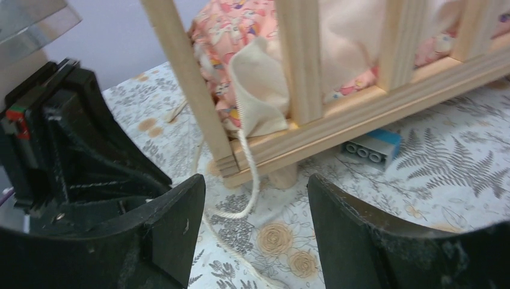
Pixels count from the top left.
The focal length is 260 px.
If paint floods the photo upward from the bottom, does the bed post at (199, 100) stay clear of it longer than the wooden post at (303, 49)?
no

Between the bed post at (199, 100) and the wooden post at (303, 49), which would max() with key set to pixel x return, the wooden post at (303, 49) or the bed post at (199, 100)?
the wooden post

If the arm on the image's right takes whichever of the two is further right, which does it take, the bed post at (199, 100) or the wooden post at (303, 49)?
the wooden post

Sorting the bed post at (199, 100) and the wooden post at (303, 49) by pixel row counted from the top, largest first, which ends up first in the list: the wooden post at (303, 49) or the bed post at (199, 100)?
the bed post

